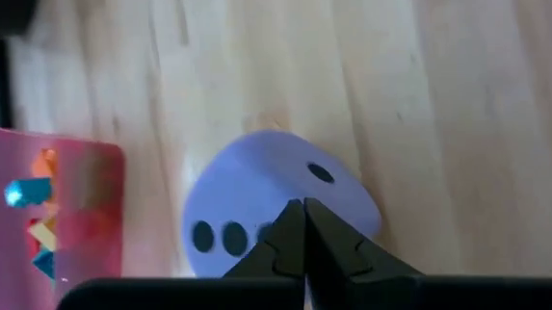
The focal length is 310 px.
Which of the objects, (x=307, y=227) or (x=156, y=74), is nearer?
(x=307, y=227)

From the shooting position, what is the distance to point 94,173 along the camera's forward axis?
30.5 centimetres

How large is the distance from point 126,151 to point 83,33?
0.533ft

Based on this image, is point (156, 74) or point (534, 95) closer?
point (534, 95)

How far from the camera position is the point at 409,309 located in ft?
0.126

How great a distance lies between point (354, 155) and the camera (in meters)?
0.198

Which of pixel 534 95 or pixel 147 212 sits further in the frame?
pixel 147 212

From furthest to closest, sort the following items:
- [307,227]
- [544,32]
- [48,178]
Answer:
[48,178] > [544,32] > [307,227]

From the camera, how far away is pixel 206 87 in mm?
261

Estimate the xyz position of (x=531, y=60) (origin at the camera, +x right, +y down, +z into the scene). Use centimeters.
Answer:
(12.3, -4.6, 14.9)

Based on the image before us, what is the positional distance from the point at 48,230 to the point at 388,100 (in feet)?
1.134

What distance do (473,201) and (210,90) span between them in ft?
0.661

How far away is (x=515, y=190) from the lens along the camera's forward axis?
15.5 centimetres

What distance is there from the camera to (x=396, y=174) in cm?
18.5

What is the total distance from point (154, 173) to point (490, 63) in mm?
278

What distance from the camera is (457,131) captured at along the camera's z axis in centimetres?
16.7

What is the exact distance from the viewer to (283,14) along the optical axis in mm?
219

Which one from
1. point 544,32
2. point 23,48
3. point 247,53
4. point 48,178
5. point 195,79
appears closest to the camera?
point 544,32

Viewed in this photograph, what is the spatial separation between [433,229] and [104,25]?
0.372 meters

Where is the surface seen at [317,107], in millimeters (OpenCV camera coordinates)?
(28, -32, 209)

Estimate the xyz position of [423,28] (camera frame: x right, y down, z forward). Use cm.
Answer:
(8.2, -7.0, 17.3)

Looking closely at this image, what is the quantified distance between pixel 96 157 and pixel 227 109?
156mm

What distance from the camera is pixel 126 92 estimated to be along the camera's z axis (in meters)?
0.321
